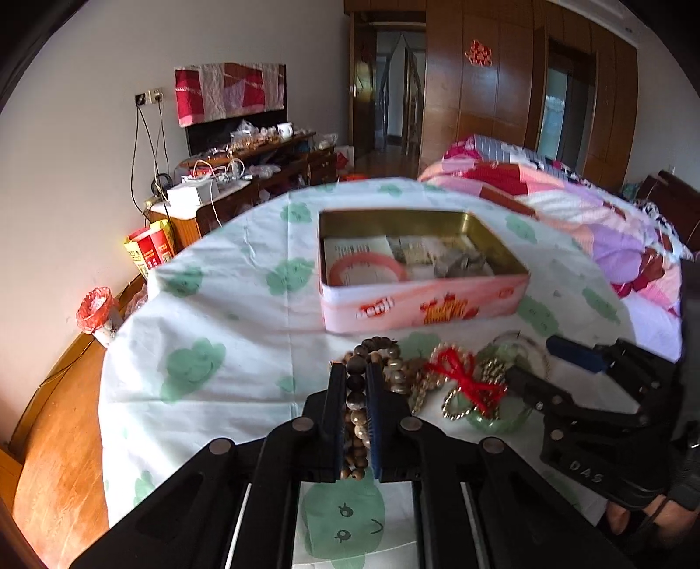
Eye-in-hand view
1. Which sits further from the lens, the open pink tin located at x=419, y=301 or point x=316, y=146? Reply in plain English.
That's point x=316, y=146.
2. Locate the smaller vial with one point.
There isn't a smaller vial in this view.
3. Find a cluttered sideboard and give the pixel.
x=245, y=174
